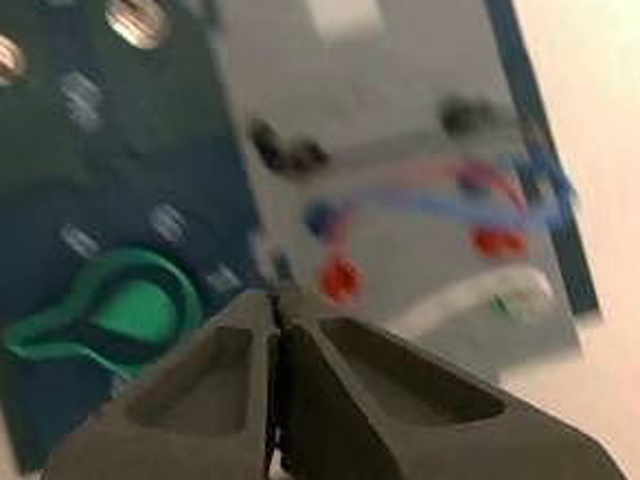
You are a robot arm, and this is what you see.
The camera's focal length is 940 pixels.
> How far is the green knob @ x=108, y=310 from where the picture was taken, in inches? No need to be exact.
12in.
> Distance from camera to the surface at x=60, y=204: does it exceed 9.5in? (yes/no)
Yes.
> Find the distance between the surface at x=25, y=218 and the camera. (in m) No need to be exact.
0.33m.
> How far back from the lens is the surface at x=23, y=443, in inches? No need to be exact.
13in.
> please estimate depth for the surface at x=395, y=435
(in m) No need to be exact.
0.09m.
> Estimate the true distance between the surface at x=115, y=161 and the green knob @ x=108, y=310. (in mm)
55mm.
